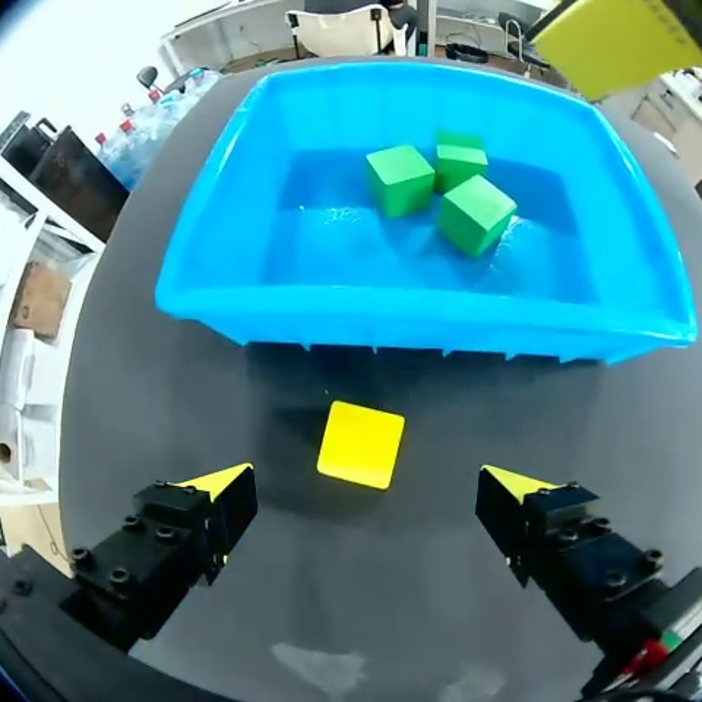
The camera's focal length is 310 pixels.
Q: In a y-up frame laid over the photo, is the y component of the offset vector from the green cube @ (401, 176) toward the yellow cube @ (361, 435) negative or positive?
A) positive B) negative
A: B)
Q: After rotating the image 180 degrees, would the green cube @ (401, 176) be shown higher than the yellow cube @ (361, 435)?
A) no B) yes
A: A)
